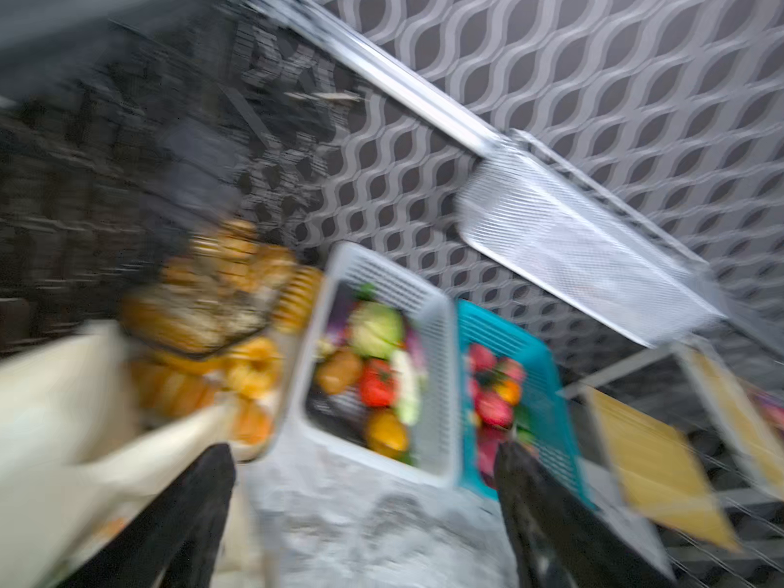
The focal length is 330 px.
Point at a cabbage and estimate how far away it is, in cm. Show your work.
Location: (376, 323)
Endpoints: (350, 326), (403, 334)
Size in the image = √((403 − 350)² + (334 − 326)²) = 54 px
Actual size ≈ 9.6 cm
Distance = focal length × actual size / size in the image = 330 × 9.6 / 54 = 58.7 cm
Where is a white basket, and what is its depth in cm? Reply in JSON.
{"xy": [356, 266], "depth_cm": 61.9}
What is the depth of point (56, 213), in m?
0.272
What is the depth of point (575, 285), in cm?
47.4
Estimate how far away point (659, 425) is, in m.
0.702
